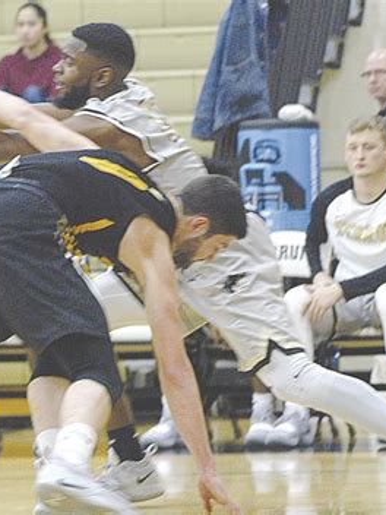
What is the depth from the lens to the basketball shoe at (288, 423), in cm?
1276.1
